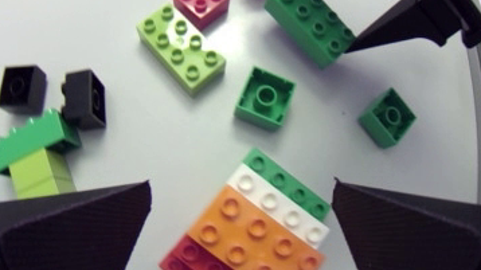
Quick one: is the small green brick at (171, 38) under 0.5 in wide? nope
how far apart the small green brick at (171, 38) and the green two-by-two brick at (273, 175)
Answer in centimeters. 11.3
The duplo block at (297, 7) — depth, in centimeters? 19.5
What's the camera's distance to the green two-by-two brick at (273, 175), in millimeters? 177
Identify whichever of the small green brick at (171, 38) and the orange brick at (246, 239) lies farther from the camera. small green brick
